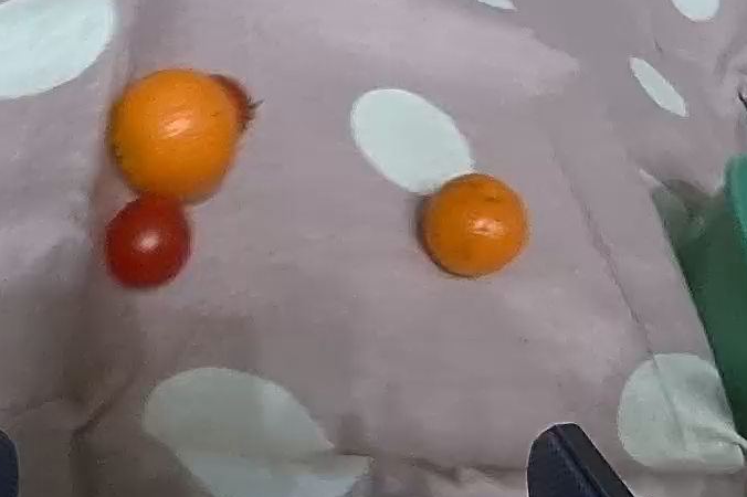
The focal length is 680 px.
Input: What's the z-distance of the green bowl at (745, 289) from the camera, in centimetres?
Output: Approximately 25.6 centimetres.
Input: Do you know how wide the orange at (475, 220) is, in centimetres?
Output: 4.4 centimetres
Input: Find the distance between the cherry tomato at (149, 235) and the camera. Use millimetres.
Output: The depth is 208 millimetres.
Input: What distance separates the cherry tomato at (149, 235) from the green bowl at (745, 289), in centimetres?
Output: Approximately 25.9 centimetres.
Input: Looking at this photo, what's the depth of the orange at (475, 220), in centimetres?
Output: Roughly 26.3 centimetres.
